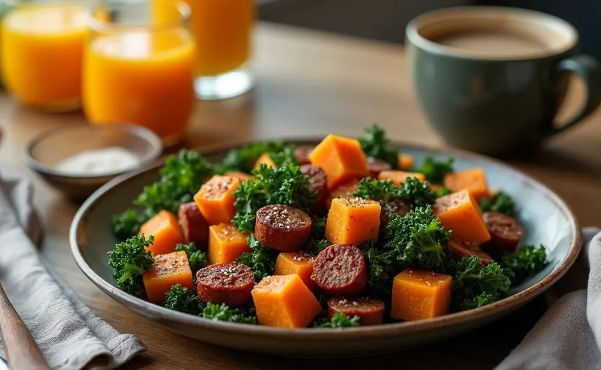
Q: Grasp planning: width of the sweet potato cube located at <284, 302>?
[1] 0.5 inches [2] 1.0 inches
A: [2]
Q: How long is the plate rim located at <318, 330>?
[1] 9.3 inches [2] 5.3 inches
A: [1]
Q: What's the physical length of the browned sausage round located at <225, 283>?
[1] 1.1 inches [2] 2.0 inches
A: [1]
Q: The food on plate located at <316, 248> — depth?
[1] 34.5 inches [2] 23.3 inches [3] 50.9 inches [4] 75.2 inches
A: [2]
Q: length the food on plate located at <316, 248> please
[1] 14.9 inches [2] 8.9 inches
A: [2]
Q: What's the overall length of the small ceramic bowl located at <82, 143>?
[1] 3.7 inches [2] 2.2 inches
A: [1]
